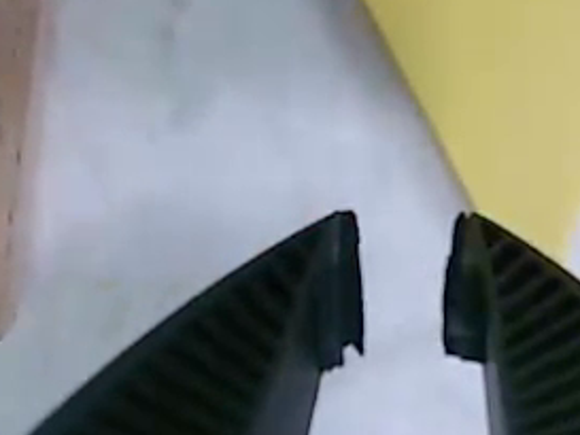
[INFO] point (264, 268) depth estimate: 118mm
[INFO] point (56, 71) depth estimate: 150mm
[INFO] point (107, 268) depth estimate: 161mm
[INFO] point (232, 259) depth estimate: 158mm
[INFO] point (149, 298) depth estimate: 162mm
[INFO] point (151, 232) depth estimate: 157mm
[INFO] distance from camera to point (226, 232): 156mm
